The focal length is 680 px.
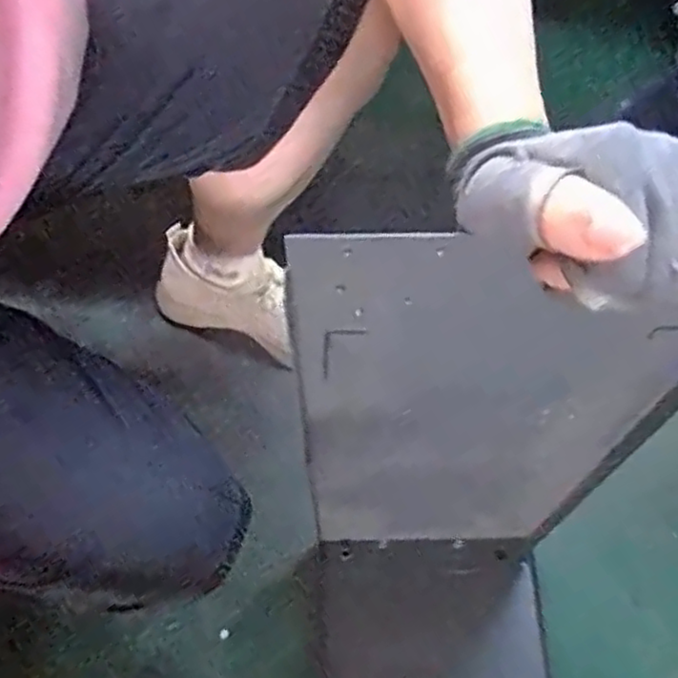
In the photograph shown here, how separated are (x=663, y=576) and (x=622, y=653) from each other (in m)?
0.08

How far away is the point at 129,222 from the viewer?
0.66m

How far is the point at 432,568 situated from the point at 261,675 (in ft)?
0.59

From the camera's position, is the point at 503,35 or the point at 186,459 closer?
the point at 503,35

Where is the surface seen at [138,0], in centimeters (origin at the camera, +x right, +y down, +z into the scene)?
(-11.3, -19.0, 40.2)

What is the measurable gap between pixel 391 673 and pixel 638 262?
1.600ft

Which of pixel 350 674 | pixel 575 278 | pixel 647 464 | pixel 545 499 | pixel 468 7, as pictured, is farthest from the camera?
pixel 647 464

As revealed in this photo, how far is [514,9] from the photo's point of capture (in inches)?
12.40

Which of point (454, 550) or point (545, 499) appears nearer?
point (545, 499)

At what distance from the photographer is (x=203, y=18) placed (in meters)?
0.40

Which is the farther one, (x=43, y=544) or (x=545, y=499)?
(x=545, y=499)

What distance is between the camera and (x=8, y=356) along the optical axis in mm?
410

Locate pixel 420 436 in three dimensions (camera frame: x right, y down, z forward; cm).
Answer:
(5.0, 6.1, 41.9)

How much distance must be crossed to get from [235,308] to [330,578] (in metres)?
0.28

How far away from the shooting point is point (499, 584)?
1.987ft

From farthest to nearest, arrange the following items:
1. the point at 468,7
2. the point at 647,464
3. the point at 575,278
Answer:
the point at 647,464 → the point at 468,7 → the point at 575,278

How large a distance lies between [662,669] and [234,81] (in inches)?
22.98

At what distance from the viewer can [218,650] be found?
58.6cm

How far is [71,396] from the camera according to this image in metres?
0.41

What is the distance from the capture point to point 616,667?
587 mm

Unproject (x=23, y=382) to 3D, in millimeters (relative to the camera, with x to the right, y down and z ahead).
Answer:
(-186, 27, 400)

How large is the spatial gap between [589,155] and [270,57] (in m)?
0.23

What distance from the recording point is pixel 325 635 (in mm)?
604
